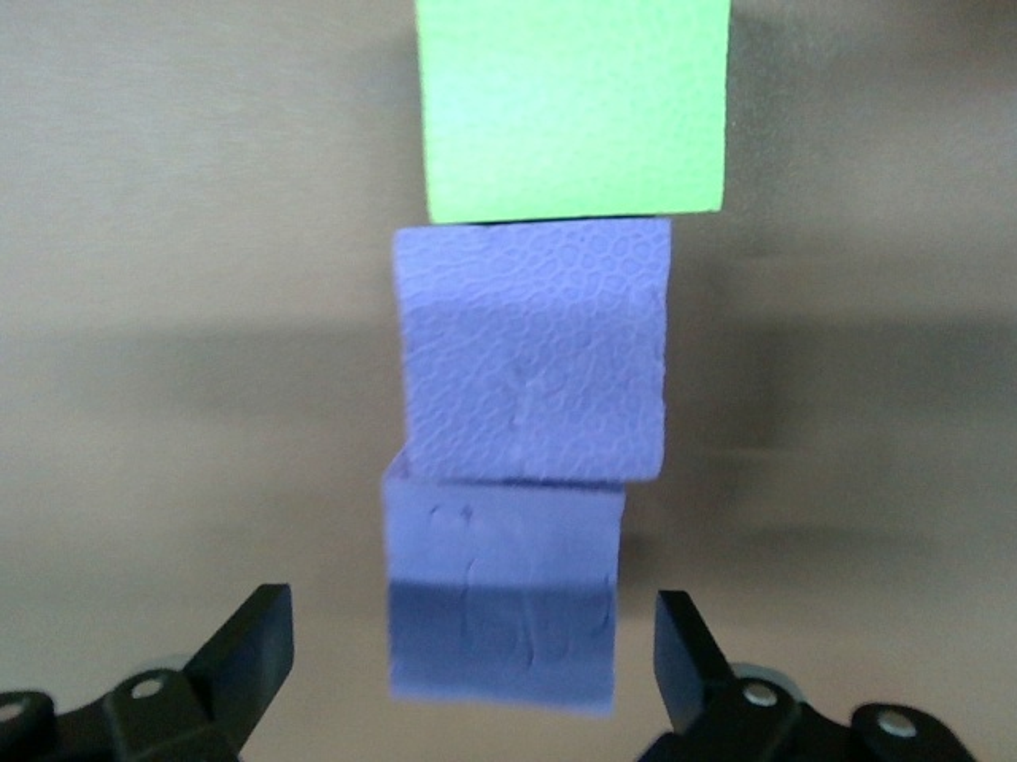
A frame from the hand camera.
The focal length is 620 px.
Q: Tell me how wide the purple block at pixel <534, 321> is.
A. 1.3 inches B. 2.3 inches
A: B. 2.3 inches
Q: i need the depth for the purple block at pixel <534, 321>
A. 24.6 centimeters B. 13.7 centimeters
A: B. 13.7 centimeters
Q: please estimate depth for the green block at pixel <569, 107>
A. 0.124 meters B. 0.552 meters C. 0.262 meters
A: A. 0.124 meters
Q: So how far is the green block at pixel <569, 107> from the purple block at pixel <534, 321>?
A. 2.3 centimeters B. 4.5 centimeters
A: B. 4.5 centimeters
